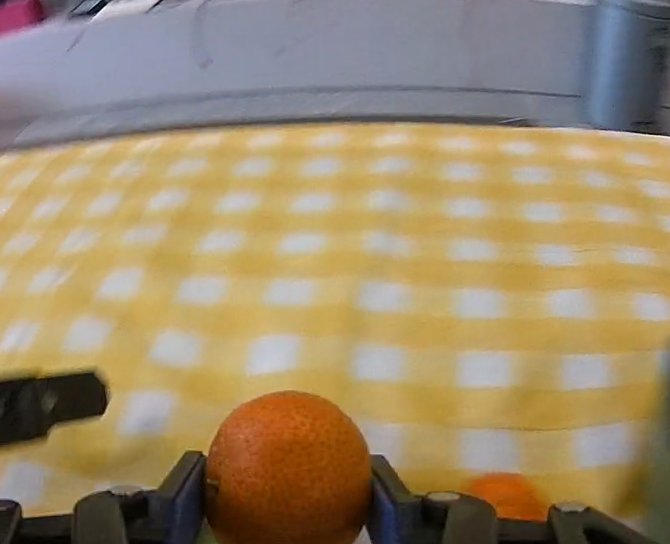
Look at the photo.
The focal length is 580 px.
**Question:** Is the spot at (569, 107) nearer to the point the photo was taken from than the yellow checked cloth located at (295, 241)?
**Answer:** no

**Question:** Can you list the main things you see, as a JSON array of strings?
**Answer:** ["orange fruit between the gripper jaws", "second orange object, partly hidden", "yellow-and-white checked tablecloth", "black gripper jaws", "black object at the left edge", "blurred green object at the right edge", "grey-blue cylindrical object in the background", "pink object in the top left corner"]

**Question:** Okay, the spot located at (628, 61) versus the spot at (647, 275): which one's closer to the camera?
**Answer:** spot at (647, 275)

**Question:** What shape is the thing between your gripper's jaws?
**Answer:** It is round, like a ball.

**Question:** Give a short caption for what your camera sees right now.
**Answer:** Gripper around an orange over a checked tablecloth

